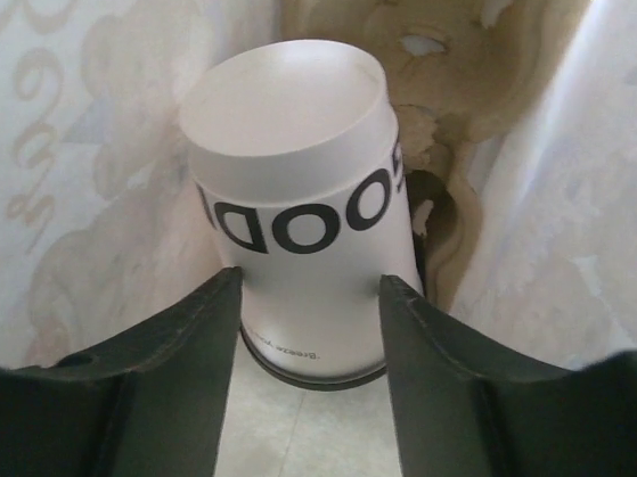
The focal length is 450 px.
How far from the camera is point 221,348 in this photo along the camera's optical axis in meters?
0.115

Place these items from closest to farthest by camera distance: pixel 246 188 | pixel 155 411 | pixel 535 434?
pixel 535 434
pixel 155 411
pixel 246 188

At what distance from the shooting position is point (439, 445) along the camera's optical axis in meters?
0.075

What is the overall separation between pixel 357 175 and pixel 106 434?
0.088m

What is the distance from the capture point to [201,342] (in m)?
0.095

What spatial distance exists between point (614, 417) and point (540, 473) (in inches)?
0.64

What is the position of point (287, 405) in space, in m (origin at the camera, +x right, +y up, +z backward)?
(-0.015, -0.081, -0.218)

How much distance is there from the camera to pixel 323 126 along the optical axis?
0.119 metres

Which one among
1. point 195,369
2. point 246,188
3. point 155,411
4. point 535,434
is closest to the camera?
point 535,434

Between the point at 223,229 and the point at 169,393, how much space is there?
7.0 cm

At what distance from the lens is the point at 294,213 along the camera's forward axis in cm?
12.5

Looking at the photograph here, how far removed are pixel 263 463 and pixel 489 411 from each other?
0.168 m

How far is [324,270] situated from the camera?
14.1cm

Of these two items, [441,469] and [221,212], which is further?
[221,212]

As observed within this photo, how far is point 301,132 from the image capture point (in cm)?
11.9

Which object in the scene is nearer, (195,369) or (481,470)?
(481,470)

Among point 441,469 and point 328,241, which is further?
point 328,241

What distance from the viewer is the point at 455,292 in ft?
0.665

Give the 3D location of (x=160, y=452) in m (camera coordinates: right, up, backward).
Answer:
(-0.025, -0.034, -0.072)

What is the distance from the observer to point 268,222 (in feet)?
0.422

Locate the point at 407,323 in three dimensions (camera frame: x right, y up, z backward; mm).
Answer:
(20, -19, -101)

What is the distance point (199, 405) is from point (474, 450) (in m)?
0.058
